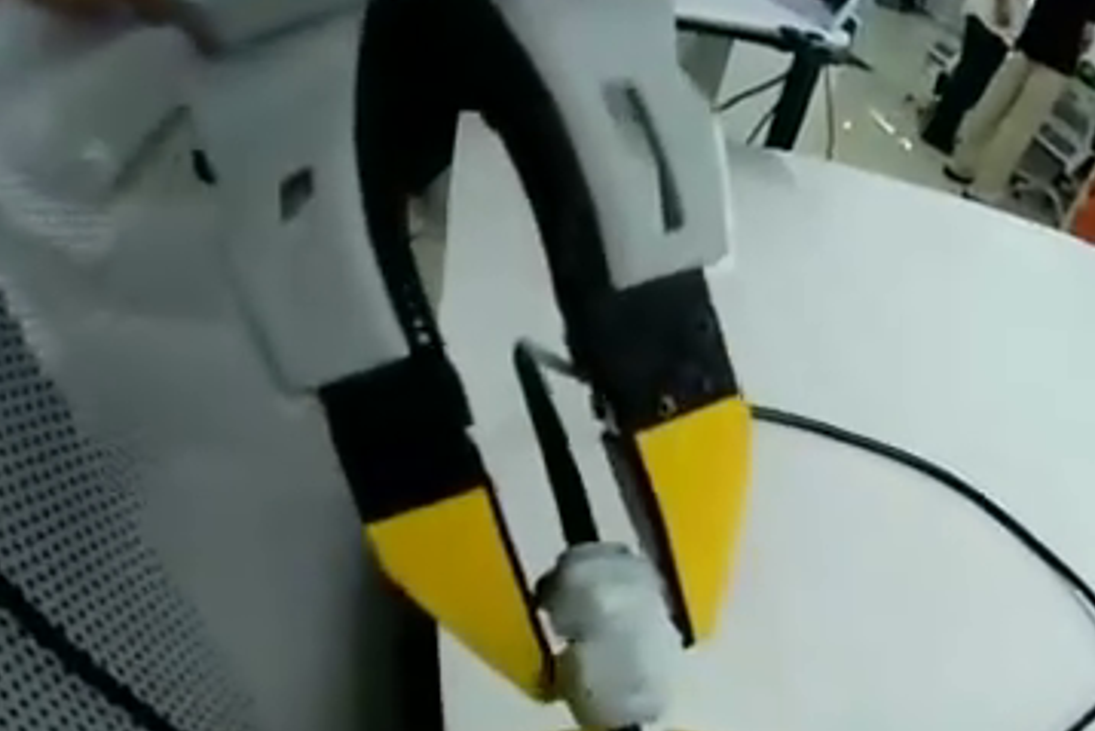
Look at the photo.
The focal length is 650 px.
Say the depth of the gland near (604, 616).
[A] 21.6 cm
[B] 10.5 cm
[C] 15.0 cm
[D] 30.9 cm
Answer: B
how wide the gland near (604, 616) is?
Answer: 2.0 cm
